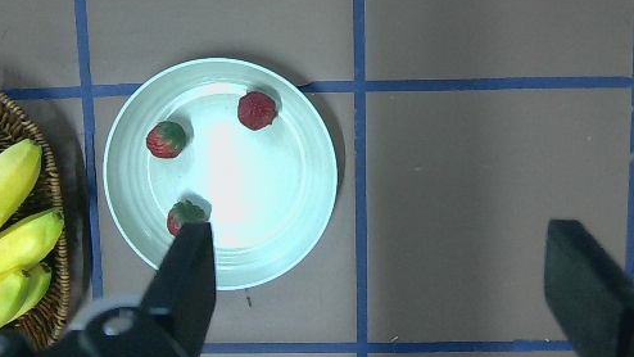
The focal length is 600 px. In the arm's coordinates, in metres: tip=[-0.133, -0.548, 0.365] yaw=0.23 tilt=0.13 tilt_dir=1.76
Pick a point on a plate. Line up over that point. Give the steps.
Plate: at (267, 203)
Where the gripper would land: (358, 103)
Gap right in the image ≈ -0.082 m
Gap up in the image ≈ -0.087 m
Image right, in the arm's axes = (cos(yaw), sin(yaw)) = (cos(0.23), sin(0.23)) = (0.974, 0.228)
Image up, in the arm's axes = (-sin(yaw), cos(yaw)) = (-0.228, 0.974)
Move = gap right · image right + gap up · image up = -0.082 · (0.974, 0.228) + (-0.087) · (-0.228, 0.974) = (-0.060, -0.103) m
New position = tip + move = (-0.133, -0.548) + (-0.060, -0.103) = (-0.193, -0.651) m
Distance to move = √((-0.060)² + (-0.103)²) = 0.119 m
Lined up before the move (within 0.02 m)? 0.119 ≥ 0.02, so no
